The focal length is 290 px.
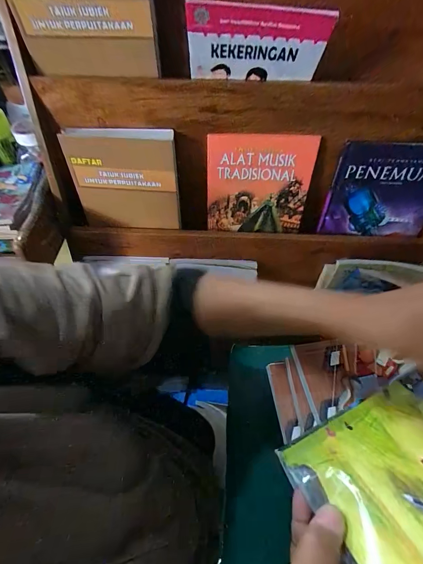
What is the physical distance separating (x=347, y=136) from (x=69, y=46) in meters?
0.498

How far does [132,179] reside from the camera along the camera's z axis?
572mm

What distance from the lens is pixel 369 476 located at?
17.0cm

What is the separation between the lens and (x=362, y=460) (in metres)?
0.179

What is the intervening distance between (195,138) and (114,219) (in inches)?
9.53

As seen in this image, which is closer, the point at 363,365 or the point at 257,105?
the point at 363,365

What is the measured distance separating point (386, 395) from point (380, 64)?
1.735 ft

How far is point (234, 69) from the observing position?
0.466m

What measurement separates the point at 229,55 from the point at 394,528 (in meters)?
0.565

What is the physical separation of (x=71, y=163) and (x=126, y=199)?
0.118 meters

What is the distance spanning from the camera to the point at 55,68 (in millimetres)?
509

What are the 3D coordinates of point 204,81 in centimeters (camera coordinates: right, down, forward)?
(-1.1, -33.6, 48.2)

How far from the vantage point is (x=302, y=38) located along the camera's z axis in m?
0.408

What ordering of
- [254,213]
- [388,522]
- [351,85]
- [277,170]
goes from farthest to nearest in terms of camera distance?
[254,213] → [277,170] → [351,85] → [388,522]

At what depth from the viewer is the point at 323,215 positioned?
641 mm

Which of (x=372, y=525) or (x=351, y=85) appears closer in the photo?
(x=372, y=525)

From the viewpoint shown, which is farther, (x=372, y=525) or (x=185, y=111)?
(x=185, y=111)

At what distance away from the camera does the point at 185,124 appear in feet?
1.760

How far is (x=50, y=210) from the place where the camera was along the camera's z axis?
60.2 cm

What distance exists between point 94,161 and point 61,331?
45.3 centimetres

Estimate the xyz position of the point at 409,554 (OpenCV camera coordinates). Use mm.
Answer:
(96, 132, 140)

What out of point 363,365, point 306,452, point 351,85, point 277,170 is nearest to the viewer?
point 306,452

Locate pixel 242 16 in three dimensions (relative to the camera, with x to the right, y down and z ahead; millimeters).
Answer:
(43, -364, 394)
